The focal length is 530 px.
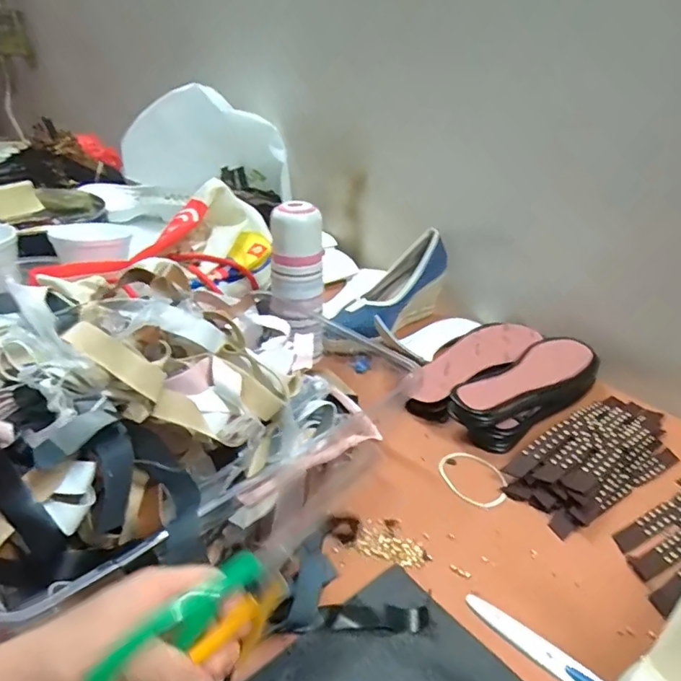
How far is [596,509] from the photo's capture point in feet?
1.575

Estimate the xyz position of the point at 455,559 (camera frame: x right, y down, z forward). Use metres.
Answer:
(0.097, 0.185, 0.448)

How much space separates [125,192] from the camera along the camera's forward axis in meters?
1.124

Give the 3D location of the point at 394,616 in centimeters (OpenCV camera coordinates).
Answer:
(3.9, 20.2, 38.8)

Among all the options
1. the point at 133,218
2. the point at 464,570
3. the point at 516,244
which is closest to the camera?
the point at 464,570

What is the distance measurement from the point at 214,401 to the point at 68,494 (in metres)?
0.112

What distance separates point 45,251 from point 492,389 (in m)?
0.710

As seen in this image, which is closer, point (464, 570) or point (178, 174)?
point (464, 570)

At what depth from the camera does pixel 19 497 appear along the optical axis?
12.27 inches

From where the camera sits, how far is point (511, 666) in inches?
14.45

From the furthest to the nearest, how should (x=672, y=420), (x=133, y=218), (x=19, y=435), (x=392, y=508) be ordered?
(x=133, y=218), (x=672, y=420), (x=392, y=508), (x=19, y=435)

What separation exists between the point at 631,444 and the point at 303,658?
0.387m

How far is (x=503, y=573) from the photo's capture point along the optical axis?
438 mm

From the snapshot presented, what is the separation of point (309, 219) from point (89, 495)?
1.251 ft

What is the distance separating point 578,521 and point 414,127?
70.1 centimetres

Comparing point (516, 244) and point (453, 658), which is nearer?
point (453, 658)

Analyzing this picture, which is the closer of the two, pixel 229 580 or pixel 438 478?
pixel 229 580

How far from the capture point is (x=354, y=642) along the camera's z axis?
0.372m

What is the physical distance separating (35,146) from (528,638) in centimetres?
133.1

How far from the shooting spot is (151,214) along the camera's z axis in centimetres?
107.7

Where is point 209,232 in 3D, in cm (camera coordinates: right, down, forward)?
(-19.0, -15.7, 77.1)

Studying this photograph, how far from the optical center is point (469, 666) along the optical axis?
1.187ft

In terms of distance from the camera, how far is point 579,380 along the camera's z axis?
2.005ft
